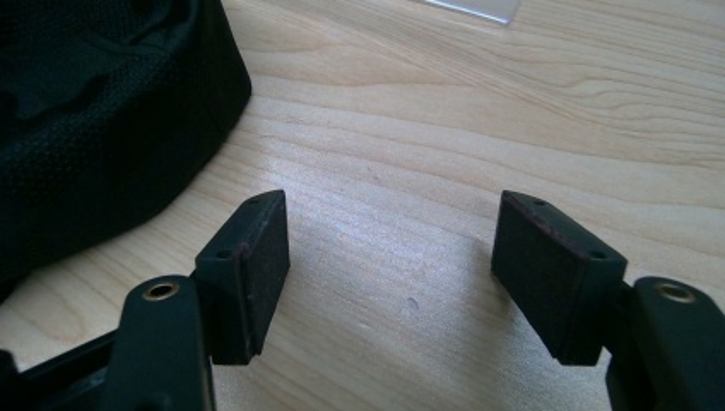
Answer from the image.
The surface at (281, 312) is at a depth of 101 mm.
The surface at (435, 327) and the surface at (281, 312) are 42 mm apart.
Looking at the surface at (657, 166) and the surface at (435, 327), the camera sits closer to the surface at (435, 327).
